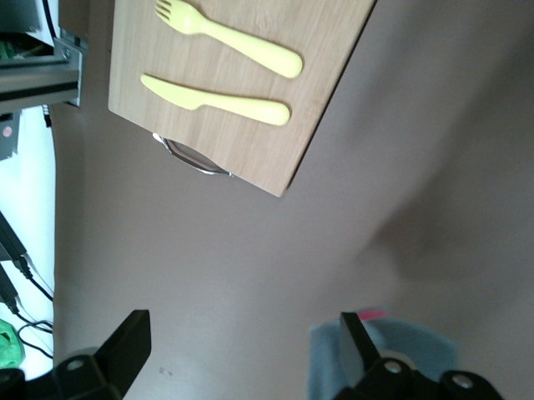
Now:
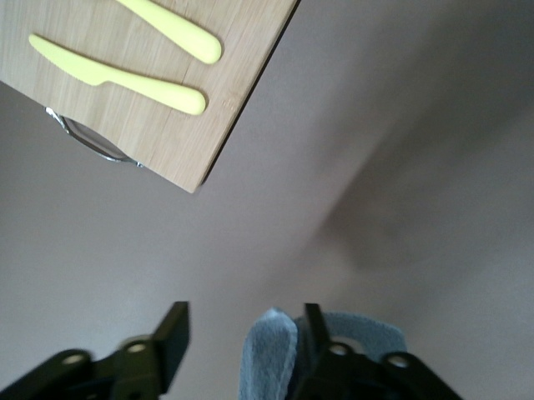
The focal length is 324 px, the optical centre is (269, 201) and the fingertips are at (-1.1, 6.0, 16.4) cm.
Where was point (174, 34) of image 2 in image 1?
[259, 56]
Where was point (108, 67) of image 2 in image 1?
[203, 93]
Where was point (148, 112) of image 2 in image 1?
[237, 128]
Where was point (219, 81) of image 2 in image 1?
[300, 92]
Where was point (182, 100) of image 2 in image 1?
[268, 113]
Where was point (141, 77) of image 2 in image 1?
[231, 97]
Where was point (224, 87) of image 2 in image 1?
[306, 97]
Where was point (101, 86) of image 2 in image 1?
[197, 109]
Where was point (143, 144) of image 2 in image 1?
[234, 156]
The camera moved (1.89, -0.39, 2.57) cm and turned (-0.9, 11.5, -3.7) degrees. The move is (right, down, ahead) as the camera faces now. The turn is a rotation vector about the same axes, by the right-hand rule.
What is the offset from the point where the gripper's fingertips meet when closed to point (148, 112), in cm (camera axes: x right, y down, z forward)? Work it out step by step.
In image 1: (237, 128)
Lens distortion: small, but the shift is too small to rely on once the turn is undone
Estimated depth ≈ 30.4 cm
Right of the camera = (x - centre x) × depth / focal length = (148 - 269) × 30.4 / 324 = -11.4 cm
Down from the camera = (y - centre y) × depth / focal length = (112 - 201) × 30.4 / 324 = -8.4 cm
From the fingertips = (right, down, depth) - fingertips = (-11.4, -8.4, 30.4) - (-1.1, 6.0, 16.4) = (-10.3, -14.4, 14.0) cm
Would closing now pinch that exact spot? no
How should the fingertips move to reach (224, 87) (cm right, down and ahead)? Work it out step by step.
In image 1: (306, 97)
Lens distortion: small
Without the rotation = (306, 97) rotated by (0.9, -11.5, 3.7) degrees = (248, 92)
Shift in x = 248 - 224 = 24 px
Pixels from centre = 248 - 269 = -21 px
Depth = (focal length × move right - pixels from centre × move ahead) / shift = (324 × 1.89 - (-21) × 2.57) / 24 = (612.36 - (-53.97)) / 24 = 666.33 / 24 = 27.8 cm
Right of the camera = (x - centre x) × depth / focal length = (224 - 269) × 27.8 / 324 = -3.9 cm
Down from the camera = (y - centre y) × depth / focal length = (87 - 201) × 27.8 / 324 = -9.8 cm
From the fingertips = (right, down, depth) - fingertips = (-3.9, -9.8, 27.8) - (-1.1, 6.0, 16.4) = (-2.8, -15.8, 11.4) cm
Would closing now pinch that exact spot? no
